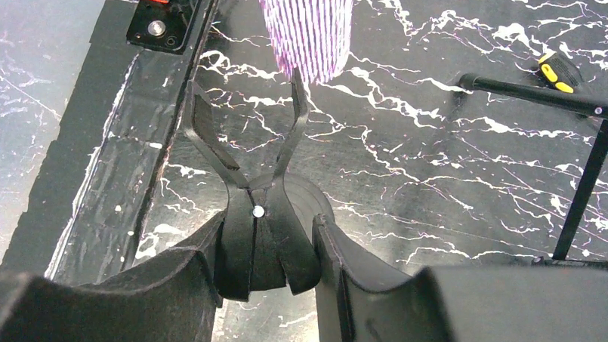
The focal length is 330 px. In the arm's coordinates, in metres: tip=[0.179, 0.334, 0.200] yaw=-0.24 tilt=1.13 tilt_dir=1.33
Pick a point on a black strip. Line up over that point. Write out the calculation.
Black strip: at (103, 192)
Spot straight below the gripper: (271, 219)
Offset right in the image ~ -0.184 m
Offset up in the image ~ 0.056 m
Image right, in the arm's axes = (cos(yaw), sin(yaw)) = (cos(-0.24), sin(-0.24)) = (0.971, -0.238)
Image up, in the arm's axes = (-sin(yaw), cos(yaw)) = (0.238, 0.971)
Move = offset right * image right + offset up * image up = -0.184 * (0.971, -0.238) + 0.056 * (0.238, 0.971) = (-0.165, 0.098) m
New position = tip + move = (0.179, 0.334) + (-0.165, 0.098) = (0.014, 0.432) m
Distance to move = sqrt((-0.165)**2 + 0.098**2) = 0.192 m
Lined up to begin with (within 0.02 m)? 0.192 >= 0.02, so no
